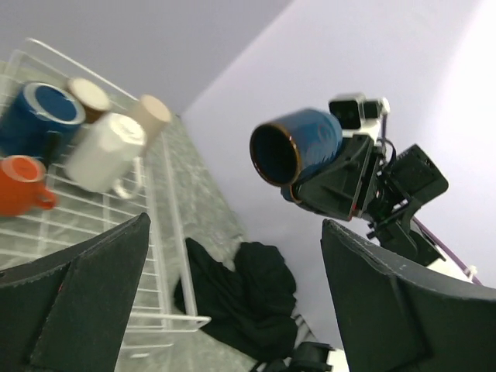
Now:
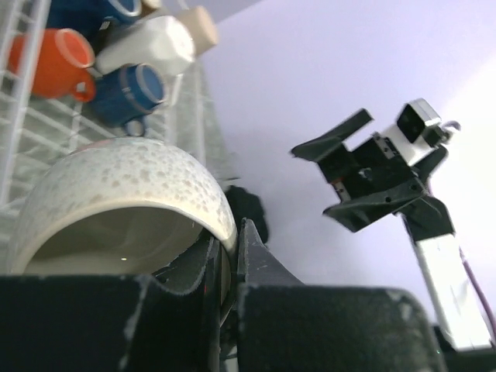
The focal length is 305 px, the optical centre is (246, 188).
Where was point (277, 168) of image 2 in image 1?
[283, 213]
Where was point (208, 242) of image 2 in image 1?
on the gripper
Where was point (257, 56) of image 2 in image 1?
[234, 116]
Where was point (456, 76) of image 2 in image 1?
[424, 69]
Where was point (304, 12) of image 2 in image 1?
[263, 65]
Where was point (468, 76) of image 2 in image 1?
[436, 66]
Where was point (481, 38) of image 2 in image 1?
[433, 29]
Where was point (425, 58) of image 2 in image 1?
[387, 64]
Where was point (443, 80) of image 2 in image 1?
[413, 77]
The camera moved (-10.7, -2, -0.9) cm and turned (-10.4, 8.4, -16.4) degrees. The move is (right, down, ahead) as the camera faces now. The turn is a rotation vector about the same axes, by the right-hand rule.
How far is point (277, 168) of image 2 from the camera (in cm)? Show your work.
In image 1: (283, 213)
Lens distortion: small
Corrected for the turn = (283, 213) rotated by (10.4, -8.4, 16.4) degrees = (238, 161)
Shift in x = 238 - 277 = -39 px
Pixels from centre = 238 - 246 = -8 px
Depth = (focal length × move right - pixels from centre × move ahead) / shift = (305 × (-10.7) - (-8) × (-0.9)) / (-39) = (-3263.5 - 7.2) / (-39) = -3270.7 / (-39) = 83.9 cm
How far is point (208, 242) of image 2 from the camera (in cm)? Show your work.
In image 1: it moves with the camera, so can't triangulate
Depth ≈ 10.7 cm
